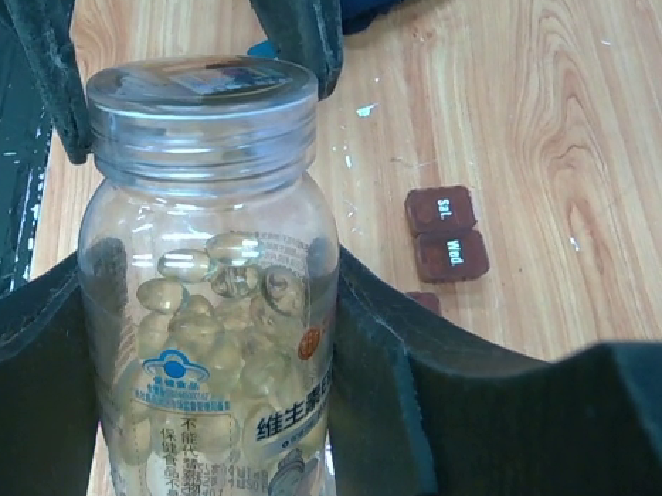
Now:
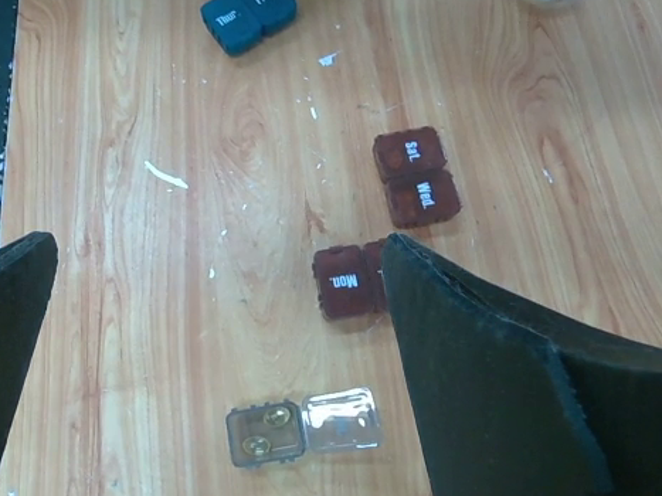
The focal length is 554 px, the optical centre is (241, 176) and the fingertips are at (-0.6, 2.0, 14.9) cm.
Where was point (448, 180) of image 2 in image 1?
[478, 240]
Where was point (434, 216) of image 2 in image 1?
[461, 273]
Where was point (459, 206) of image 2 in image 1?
[488, 266]
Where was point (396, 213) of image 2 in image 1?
[424, 267]
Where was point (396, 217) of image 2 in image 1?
[423, 271]
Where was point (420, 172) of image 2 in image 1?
[450, 229]
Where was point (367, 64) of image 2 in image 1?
[403, 118]
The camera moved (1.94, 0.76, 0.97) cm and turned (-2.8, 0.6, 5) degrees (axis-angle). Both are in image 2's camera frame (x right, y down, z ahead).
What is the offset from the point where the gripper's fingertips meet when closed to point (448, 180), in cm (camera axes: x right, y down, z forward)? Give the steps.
Same point in image 1: (478, 240)
Lens distortion: small
With the camera's turn undone = (478, 240) rotated by (2.8, -0.6, -5) degrees = (474, 192)
Parallax in x = 474 - 448 = 26 px
Pixels from centre = 474 - 241 = 233 px
Depth = (focal length * move right - pixels from centre * move ahead) / parallax = (554 * 1.94 - 233 * 0.97) / 26 = (1074.76 - 226.01) / 26 = 848.75 / 26 = 32.6 cm
Right of the camera = (x - centre x) * depth / focal length = (448 - 241) * 32.6 / 554 = 12.2 cm
Down from the camera = (y - centre y) * depth / focal length = (180 - 176) * 32.6 / 554 = 0.2 cm
Offset = (right, down, depth) - fingertips = (12.2, 0.2, 32.6) - (-0.6, 2.0, 14.9) = (12.8, -1.8, 17.7) cm
Between the fingers? no
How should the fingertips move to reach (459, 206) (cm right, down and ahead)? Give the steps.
Same point in image 1: (488, 266)
Lens distortion: small
With the camera's turn undone = (488, 266) rotated by (2.8, -0.6, -5) degrees = (485, 217)
Parallax in x = 485 - 459 = 26 px
Pixels from centre = 485 - 241 = 244 px
Depth = (focal length * move right - pixels from centre * move ahead) / parallax = (554 * 1.94 - 244 * 0.97) / 26 = (1074.76 - 236.68) / 26 = 838.08 / 26 = 32.2 cm
Right of the camera = (x - centre x) * depth / focal length = (459 - 241) * 32.2 / 554 = 12.7 cm
Down from the camera = (y - centre y) * depth / focal length = (206 - 176) * 32.2 / 554 = 1.7 cm
Offset = (right, down, depth) - fingertips = (12.7, 1.7, 32.2) - (-0.6, 2.0, 14.9) = (13.3, -0.3, 17.3) cm
Between the fingers? no
